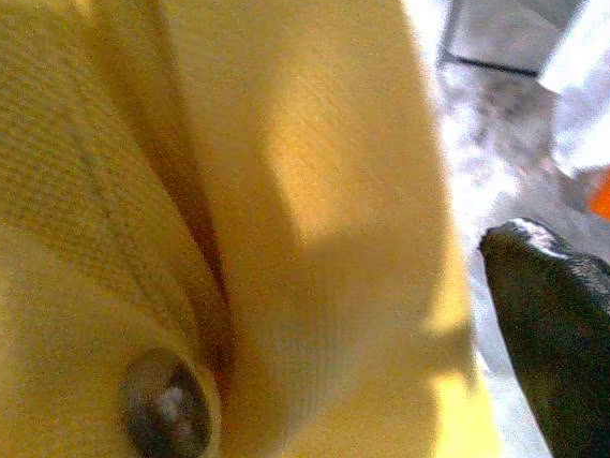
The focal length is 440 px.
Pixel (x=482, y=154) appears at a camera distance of 37.9 inches.
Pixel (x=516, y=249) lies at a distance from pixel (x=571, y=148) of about 28.9 inches.
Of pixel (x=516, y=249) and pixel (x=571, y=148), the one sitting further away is pixel (x=571, y=148).
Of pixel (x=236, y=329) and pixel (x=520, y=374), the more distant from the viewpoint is pixel (x=520, y=374).
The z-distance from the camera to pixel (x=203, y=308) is 2.5 inches.
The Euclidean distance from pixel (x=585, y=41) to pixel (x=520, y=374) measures 29.7 inches.
